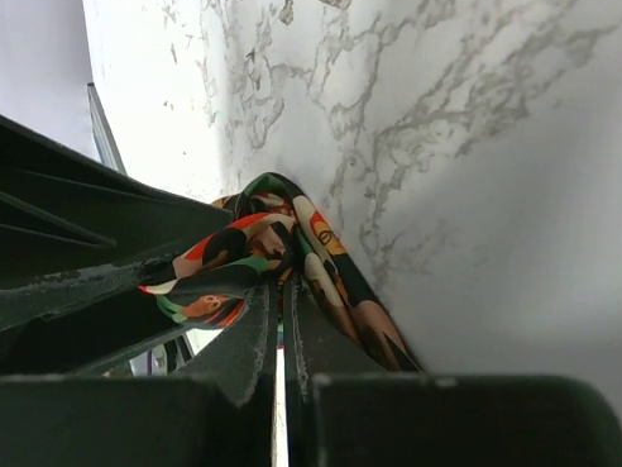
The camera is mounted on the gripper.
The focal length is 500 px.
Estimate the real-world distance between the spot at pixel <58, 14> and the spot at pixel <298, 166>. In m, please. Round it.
0.56 meters
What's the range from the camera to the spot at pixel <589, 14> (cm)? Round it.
6 centimeters
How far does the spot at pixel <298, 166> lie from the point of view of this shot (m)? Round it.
0.15 meters
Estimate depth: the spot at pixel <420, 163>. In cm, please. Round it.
10 centimeters
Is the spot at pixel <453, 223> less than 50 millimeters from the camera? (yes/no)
No
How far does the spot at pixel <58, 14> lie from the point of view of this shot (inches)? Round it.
22 inches
